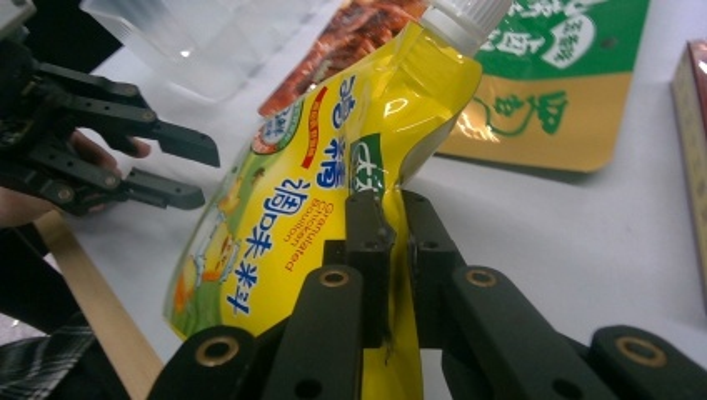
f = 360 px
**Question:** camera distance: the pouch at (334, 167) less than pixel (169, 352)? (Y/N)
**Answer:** Y

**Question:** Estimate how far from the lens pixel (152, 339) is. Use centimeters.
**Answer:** 21.1

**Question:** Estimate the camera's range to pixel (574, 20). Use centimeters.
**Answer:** 20.7

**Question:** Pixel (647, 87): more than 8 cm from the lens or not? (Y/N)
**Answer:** Y

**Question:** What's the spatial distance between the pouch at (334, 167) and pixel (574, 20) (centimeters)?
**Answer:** 17.5

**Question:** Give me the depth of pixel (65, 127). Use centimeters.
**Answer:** 21.9

